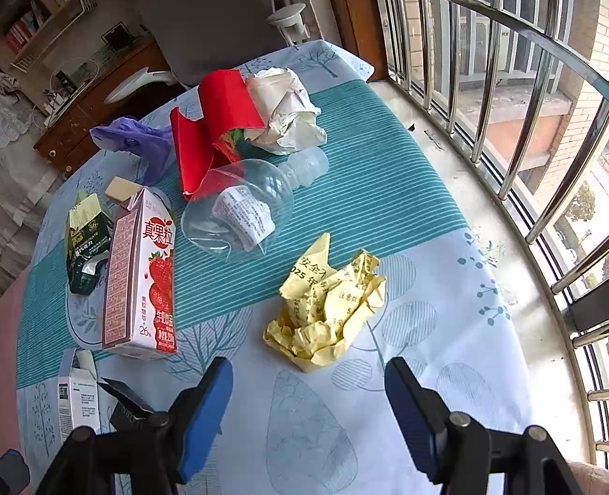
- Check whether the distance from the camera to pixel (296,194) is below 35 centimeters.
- Yes
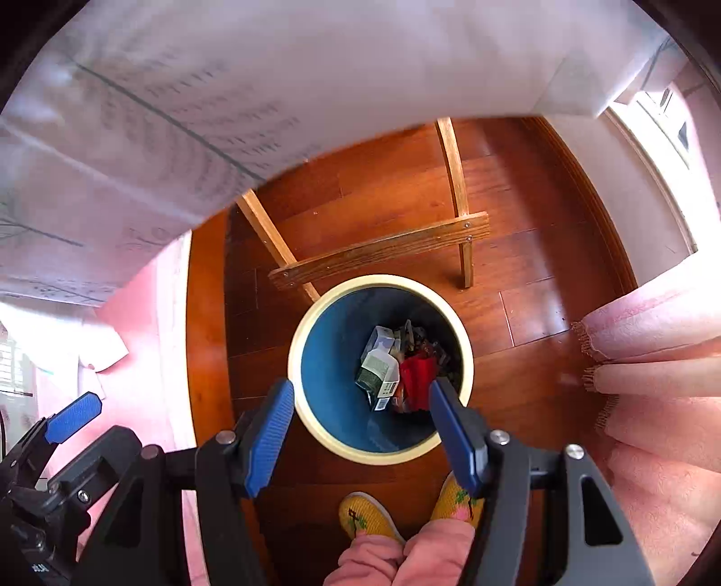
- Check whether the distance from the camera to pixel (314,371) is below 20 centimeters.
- No
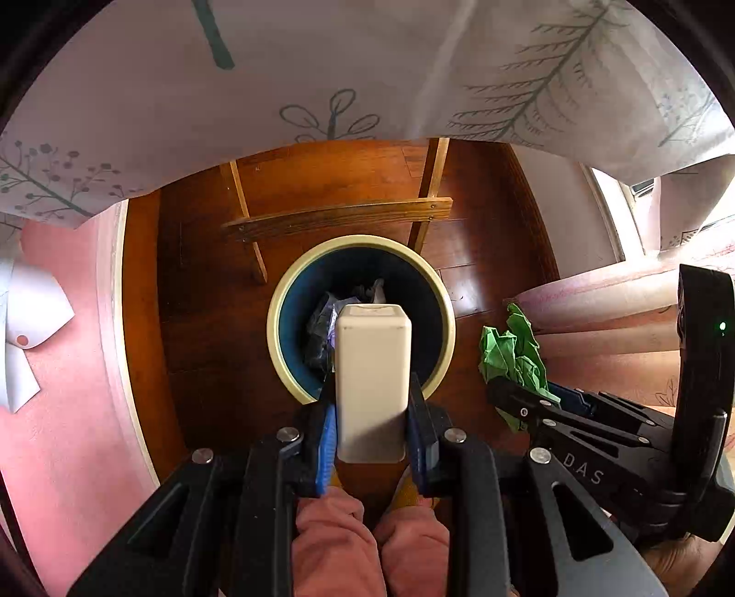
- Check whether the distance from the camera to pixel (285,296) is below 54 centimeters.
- Yes
